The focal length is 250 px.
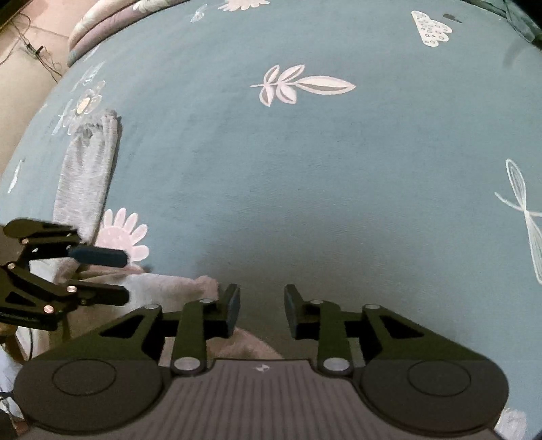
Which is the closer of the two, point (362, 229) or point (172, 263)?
point (362, 229)

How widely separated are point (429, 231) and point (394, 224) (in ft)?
0.10

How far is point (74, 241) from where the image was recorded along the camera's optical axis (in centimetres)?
17.6

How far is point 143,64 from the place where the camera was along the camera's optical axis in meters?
0.40

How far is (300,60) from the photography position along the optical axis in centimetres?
26.7

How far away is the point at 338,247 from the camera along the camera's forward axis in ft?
0.62

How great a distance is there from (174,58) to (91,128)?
198 millimetres

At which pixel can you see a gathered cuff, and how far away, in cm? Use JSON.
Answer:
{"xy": [101, 128], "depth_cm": 35.2}

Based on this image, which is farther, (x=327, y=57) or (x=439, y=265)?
(x=327, y=57)

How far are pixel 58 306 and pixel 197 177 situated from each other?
0.590ft

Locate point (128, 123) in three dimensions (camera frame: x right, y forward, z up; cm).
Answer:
(-20.9, 33.2, 17.2)

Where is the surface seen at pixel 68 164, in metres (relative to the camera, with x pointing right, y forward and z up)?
(-0.346, 0.344, 0.123)

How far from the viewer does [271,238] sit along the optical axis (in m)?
0.21

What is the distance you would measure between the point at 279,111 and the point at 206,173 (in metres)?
0.10

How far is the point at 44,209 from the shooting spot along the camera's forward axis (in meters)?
0.36

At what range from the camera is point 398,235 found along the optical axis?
178 mm

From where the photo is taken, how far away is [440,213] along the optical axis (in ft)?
0.56

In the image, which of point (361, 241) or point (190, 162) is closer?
point (361, 241)
